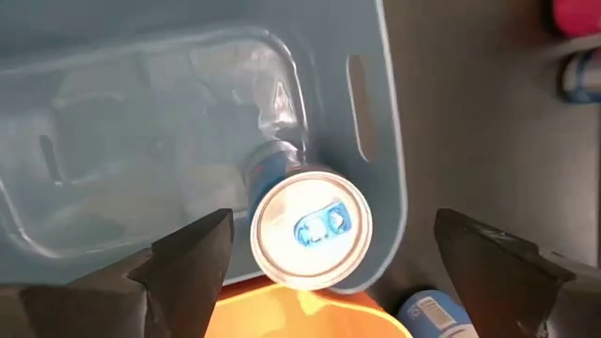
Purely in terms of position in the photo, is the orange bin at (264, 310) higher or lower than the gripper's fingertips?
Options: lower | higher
lower
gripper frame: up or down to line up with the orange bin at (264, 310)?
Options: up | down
down
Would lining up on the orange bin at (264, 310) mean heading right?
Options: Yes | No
No
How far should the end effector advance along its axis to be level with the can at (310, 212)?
21 mm.
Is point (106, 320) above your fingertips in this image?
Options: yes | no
no
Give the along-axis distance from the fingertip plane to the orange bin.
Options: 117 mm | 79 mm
117 mm
